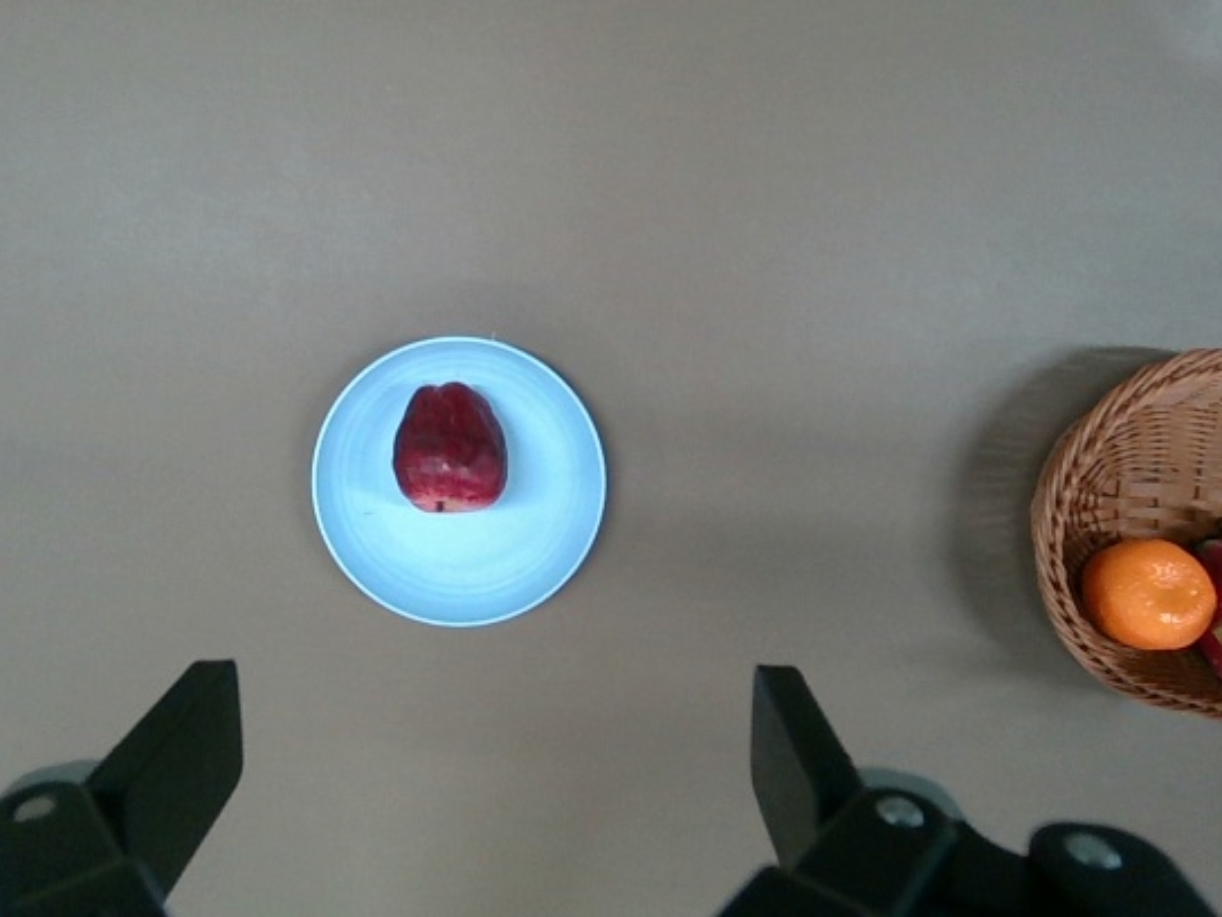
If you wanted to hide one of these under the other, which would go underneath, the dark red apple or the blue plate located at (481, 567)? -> the dark red apple
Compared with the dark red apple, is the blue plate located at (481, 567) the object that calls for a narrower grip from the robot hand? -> no
